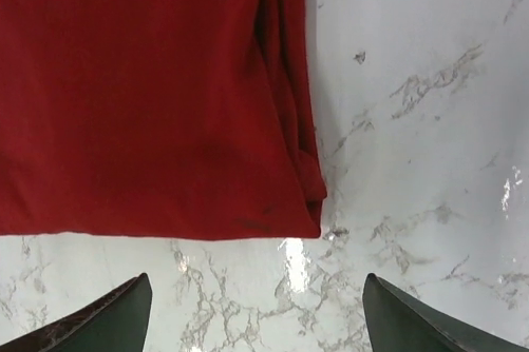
[INFO] gripper advance to level with the dark red t-shirt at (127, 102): 3.5 inches
[INFO] the dark red t-shirt offset from gripper (L/R): 2.3 inches left
